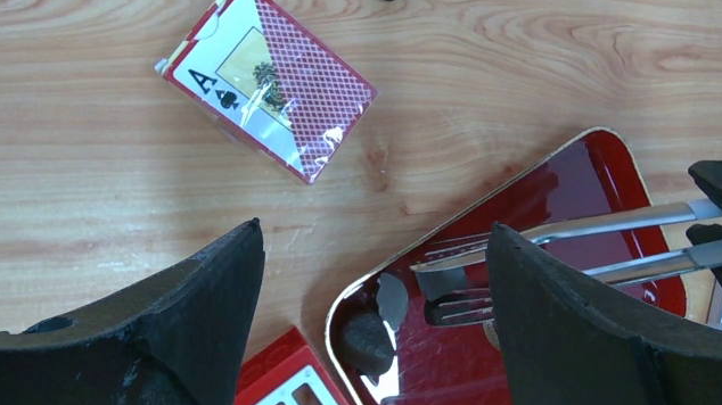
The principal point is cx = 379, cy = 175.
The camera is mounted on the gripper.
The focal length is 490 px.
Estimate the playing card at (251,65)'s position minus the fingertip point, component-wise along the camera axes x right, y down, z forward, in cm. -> (-6.3, -7.2, 9.7)
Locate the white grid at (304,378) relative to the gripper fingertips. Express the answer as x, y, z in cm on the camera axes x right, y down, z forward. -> (-3.5, 8.3, 9.3)
